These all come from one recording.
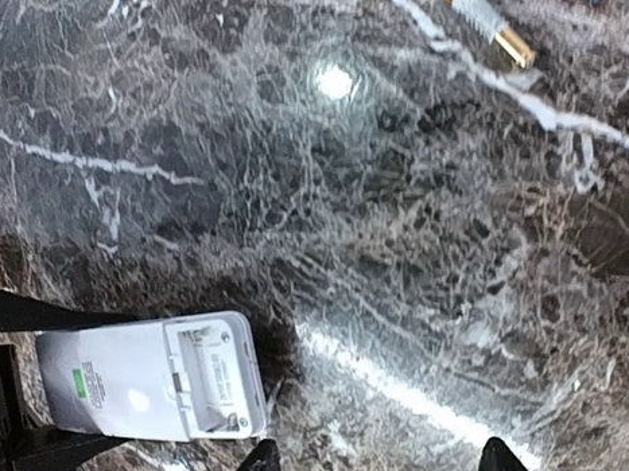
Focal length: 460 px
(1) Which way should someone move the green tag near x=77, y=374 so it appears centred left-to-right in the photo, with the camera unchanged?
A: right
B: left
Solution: A: right
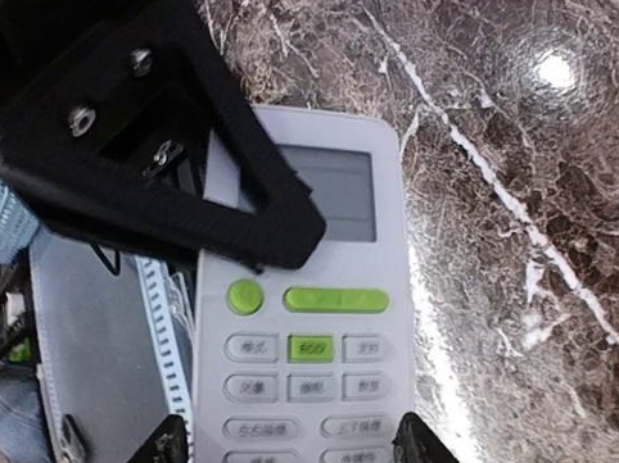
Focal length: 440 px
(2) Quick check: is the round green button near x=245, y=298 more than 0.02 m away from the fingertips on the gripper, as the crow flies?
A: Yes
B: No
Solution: A: Yes
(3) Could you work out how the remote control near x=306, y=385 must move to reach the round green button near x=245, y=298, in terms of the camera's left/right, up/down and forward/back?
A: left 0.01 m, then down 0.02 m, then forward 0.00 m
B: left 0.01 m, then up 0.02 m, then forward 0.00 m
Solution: B: left 0.01 m, then up 0.02 m, then forward 0.00 m
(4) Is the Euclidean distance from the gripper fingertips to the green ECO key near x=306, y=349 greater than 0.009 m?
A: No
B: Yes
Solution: B: Yes
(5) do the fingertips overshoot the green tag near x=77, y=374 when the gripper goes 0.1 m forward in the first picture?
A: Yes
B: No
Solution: A: Yes
